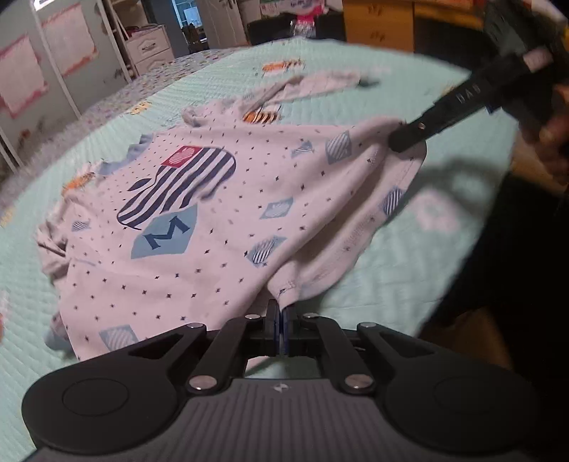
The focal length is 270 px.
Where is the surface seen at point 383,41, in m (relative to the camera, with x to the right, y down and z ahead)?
(0.540, -1.046, 1.014)

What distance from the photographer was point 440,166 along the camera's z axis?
240 mm

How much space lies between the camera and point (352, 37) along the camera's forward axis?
1.12 metres

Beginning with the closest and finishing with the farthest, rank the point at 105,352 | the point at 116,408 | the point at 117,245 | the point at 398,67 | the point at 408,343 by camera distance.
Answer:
the point at 116,408 < the point at 408,343 < the point at 105,352 < the point at 117,245 < the point at 398,67

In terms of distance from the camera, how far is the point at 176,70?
98.8 cm

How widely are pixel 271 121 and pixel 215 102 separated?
0.13 metres

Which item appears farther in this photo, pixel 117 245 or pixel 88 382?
pixel 117 245

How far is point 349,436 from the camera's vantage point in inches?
1.60

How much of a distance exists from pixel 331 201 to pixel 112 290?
194 millimetres

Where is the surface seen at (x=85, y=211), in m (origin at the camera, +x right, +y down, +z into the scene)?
(-0.291, -0.043, 0.316)

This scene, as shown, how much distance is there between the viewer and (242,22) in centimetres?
195.7

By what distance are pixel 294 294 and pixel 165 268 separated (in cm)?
12.1

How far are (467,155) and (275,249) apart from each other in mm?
261

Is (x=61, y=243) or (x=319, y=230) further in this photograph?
(x=61, y=243)

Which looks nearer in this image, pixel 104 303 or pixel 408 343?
pixel 408 343

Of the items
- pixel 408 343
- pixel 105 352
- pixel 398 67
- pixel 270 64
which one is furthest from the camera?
pixel 270 64

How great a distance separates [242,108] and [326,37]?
47.62 inches

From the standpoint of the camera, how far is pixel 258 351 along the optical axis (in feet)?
0.32

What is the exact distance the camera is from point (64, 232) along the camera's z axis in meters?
0.28

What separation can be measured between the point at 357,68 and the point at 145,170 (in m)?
0.50

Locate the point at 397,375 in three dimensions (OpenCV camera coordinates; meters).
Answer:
(0.030, 0.035, 0.058)

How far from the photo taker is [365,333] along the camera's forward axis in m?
0.09

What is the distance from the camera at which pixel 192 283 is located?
201mm
